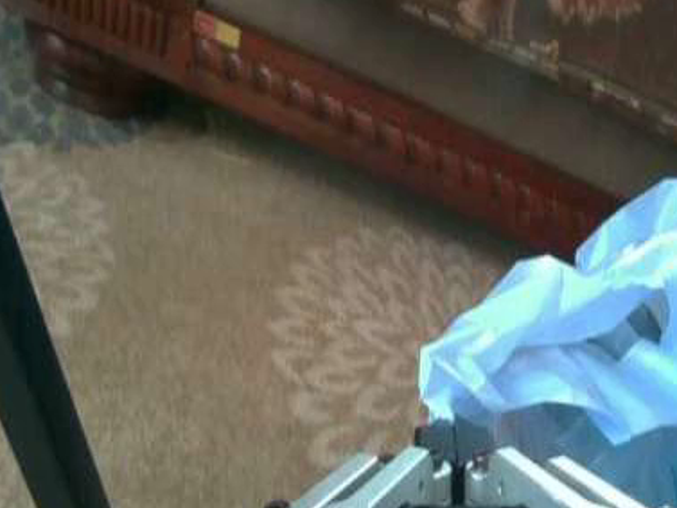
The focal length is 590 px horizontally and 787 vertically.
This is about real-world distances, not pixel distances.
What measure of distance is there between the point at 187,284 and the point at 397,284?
255 mm

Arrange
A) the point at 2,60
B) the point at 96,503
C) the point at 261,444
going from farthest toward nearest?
the point at 2,60, the point at 261,444, the point at 96,503

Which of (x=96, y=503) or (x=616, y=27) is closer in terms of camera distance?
(x=96, y=503)

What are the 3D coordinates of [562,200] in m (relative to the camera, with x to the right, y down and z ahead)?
(0.300, -0.054, 0.745)

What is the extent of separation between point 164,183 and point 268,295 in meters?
0.192

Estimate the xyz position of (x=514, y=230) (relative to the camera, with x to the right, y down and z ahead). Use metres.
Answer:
(0.241, -0.024, 0.770)

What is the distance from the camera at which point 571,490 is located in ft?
0.441

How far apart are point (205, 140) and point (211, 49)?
0.136 m

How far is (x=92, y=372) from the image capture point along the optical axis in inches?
21.82

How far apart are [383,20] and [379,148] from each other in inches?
4.72

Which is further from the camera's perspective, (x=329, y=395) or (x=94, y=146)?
(x=94, y=146)

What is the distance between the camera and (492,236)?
2.912 feet

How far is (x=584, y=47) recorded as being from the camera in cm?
60.0

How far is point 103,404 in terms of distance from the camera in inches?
21.03

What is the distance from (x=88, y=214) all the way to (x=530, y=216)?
53.4 cm

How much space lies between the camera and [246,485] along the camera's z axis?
1.690 feet

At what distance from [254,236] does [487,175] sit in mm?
303

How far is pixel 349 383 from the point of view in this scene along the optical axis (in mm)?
619

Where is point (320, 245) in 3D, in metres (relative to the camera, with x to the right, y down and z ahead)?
(-0.020, -0.009, 0.764)

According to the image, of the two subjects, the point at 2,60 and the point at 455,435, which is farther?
the point at 2,60

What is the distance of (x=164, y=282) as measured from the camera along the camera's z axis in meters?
0.650

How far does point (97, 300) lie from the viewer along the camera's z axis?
0.611 metres

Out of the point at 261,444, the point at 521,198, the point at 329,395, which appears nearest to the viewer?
the point at 261,444
